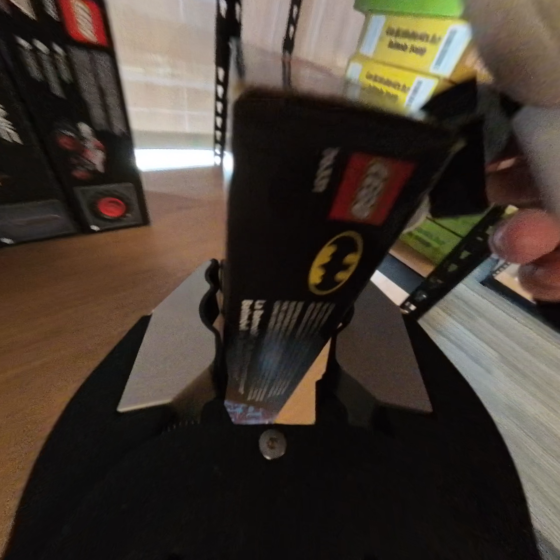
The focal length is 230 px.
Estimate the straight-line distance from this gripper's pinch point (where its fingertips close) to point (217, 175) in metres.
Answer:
0.531

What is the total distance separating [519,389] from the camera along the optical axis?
1.179 meters

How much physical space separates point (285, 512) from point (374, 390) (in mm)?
35

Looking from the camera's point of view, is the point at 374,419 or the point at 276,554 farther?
the point at 374,419

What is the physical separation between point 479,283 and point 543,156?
224.6cm

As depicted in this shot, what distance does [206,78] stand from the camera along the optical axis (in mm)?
529

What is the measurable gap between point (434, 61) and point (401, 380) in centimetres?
59.9

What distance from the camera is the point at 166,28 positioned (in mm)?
452

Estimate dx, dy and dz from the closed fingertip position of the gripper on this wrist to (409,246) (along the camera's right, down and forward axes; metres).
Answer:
(0.308, -0.066, 0.404)

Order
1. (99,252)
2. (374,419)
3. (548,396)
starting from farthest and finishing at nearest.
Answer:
(548,396) > (99,252) > (374,419)

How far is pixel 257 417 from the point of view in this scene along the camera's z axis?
0.138 meters

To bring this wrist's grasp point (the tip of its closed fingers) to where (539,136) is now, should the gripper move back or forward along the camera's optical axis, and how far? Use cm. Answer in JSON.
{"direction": "back", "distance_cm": 8.4}

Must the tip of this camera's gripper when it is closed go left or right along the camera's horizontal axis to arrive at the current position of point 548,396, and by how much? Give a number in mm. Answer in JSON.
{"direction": "right", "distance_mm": 1358}

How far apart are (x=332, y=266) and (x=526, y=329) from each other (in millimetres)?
2186

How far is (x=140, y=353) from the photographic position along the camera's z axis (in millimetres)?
75

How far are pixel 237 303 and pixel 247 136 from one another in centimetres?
4.3

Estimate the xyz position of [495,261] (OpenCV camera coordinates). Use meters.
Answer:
(1.873, -0.158, 2.040)

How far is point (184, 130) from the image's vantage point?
588 millimetres

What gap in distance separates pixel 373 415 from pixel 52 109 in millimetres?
396

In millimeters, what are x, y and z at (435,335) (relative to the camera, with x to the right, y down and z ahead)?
(863, 309, 1306)

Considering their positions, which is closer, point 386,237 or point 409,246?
point 386,237

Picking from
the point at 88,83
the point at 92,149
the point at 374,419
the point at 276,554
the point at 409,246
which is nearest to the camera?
the point at 276,554

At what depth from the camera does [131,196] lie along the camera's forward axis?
14.00 inches

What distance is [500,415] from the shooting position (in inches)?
41.50

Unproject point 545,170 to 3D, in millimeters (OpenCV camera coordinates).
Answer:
(80, -33, 71)

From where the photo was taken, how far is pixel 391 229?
0.181 feet
